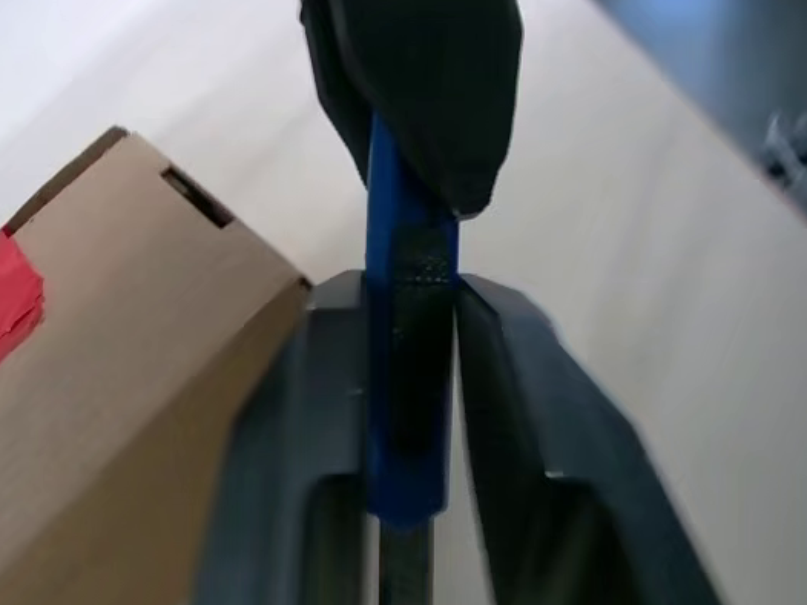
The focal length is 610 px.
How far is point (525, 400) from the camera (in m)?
0.065
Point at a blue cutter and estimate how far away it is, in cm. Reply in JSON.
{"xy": [396, 346], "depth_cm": 9.4}
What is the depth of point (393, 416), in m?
0.094
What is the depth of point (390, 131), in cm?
9.5
